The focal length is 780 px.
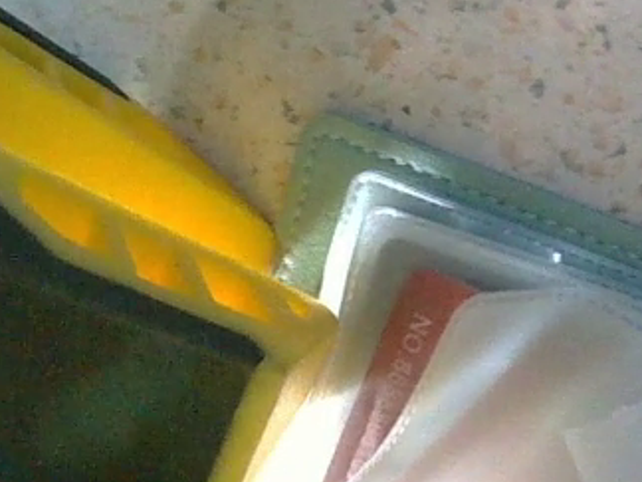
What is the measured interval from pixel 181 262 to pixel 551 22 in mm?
62

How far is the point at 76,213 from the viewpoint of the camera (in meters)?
0.084

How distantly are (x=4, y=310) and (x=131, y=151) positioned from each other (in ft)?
0.192

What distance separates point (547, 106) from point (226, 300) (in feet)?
0.178

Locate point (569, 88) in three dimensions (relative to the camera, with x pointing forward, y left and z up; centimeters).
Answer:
(11.0, -3.5, 2.2)

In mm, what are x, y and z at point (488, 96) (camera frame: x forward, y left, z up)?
(115, -25, 21)

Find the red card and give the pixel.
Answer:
[387,367]

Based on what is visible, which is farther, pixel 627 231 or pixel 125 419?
pixel 627 231

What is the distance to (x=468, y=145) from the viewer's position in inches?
4.65

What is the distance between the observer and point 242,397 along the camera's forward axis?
82mm

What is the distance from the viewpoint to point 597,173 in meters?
0.111

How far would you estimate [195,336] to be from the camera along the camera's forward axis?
7.7cm

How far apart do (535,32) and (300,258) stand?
0.053m

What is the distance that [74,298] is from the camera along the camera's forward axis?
2.66 inches

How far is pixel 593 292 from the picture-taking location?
0.376 ft

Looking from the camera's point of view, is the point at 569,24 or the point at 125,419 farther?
the point at 569,24

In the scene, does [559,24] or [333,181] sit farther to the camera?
[333,181]

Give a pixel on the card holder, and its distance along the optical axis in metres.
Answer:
(486, 189), 0.118 metres

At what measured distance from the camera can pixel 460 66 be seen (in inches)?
4.55
